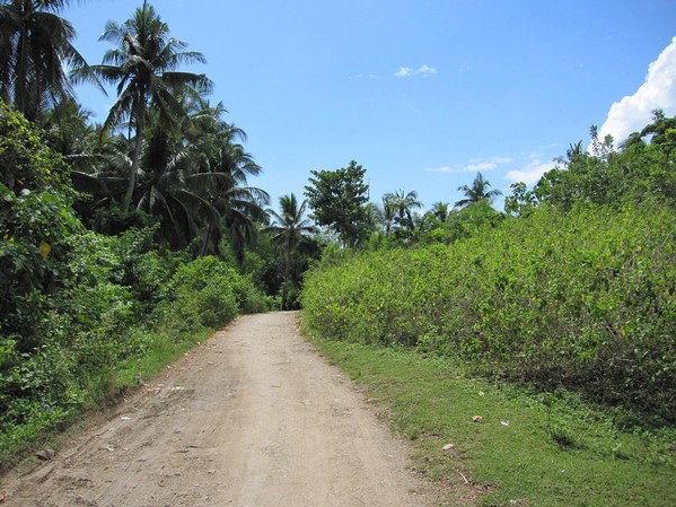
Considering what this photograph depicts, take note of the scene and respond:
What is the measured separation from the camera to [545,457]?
424 centimetres

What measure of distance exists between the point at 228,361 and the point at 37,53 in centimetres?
1295

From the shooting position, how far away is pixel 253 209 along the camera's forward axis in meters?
35.8

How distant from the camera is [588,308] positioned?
221 inches

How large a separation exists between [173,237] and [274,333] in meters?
14.9

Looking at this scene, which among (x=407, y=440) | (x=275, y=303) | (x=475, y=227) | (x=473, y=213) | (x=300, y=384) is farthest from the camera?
(x=275, y=303)

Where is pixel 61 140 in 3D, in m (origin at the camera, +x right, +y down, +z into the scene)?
(-13.44, -5.49, 24.30)

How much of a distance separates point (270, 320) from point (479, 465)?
58.5 ft

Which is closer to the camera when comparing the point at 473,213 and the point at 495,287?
the point at 495,287

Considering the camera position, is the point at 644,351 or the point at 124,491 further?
the point at 644,351

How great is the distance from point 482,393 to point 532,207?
8.43 meters

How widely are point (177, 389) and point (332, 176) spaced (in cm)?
2633

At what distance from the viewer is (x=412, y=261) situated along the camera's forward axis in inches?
453

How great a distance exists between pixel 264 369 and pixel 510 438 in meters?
5.46

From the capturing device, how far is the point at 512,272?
6.91m

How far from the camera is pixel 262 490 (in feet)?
13.1

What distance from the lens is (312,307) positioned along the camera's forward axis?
16.1 m

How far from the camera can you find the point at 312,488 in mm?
4058

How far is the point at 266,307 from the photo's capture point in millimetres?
31682

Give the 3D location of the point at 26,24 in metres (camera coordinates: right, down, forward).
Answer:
(-9.94, -7.31, 15.95)

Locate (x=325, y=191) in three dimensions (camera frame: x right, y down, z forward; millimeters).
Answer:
(-821, -4099, 33030)

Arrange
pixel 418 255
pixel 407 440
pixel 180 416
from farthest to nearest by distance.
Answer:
pixel 418 255 > pixel 180 416 > pixel 407 440
